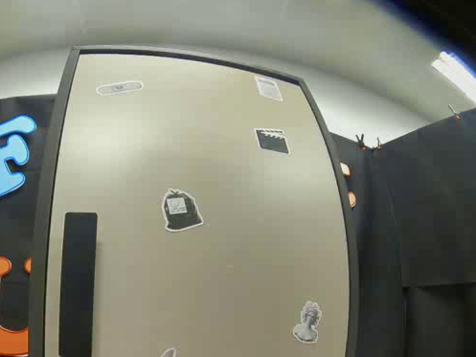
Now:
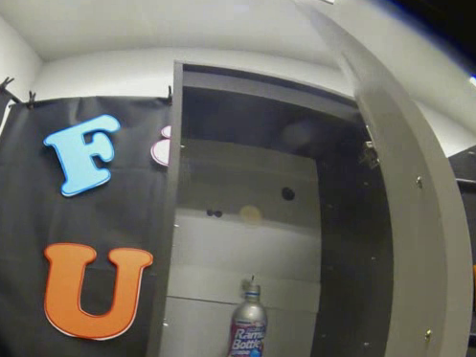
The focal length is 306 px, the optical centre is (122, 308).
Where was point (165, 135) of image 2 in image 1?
hidden
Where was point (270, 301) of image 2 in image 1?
hidden
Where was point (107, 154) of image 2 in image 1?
[22, 157]
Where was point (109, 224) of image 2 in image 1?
[23, 232]
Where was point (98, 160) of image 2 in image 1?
[12, 164]
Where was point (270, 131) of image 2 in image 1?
hidden
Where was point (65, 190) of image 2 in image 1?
out of view
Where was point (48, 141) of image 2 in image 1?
out of view
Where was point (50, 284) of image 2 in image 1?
out of view
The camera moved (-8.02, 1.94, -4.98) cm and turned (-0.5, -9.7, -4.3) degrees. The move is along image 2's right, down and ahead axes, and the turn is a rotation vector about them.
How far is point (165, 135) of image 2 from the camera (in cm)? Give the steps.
Same point in image 1: hidden, so can't triangulate
Estimated depth ~ 82.9 cm
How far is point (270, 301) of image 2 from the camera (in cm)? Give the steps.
Same point in image 1: hidden, so can't triangulate
Estimated depth ~ 58.1 cm
